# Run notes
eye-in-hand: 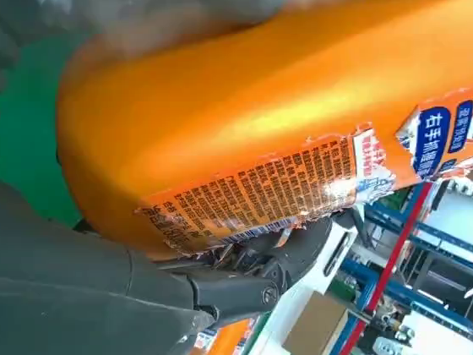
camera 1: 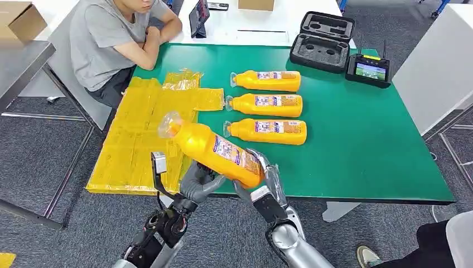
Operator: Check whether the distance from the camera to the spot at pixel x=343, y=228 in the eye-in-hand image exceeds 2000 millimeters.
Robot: no
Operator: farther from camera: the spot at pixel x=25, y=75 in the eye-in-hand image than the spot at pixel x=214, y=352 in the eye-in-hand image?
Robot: no
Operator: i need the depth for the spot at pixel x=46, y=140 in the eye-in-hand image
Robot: Roughly 264 millimeters.
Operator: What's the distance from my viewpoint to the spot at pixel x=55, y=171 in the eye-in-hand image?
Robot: Depth: 279 millimeters.
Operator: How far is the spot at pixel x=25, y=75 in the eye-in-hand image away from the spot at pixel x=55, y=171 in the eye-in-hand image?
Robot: Best guess: 74 millimeters.
